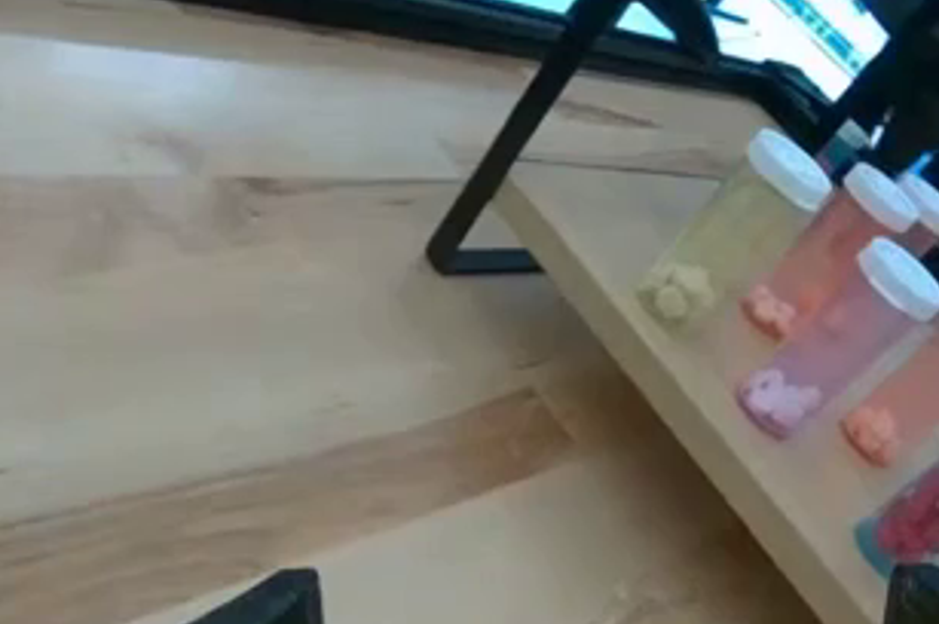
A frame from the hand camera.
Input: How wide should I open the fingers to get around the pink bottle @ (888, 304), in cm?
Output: 2
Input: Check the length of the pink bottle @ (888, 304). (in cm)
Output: 6
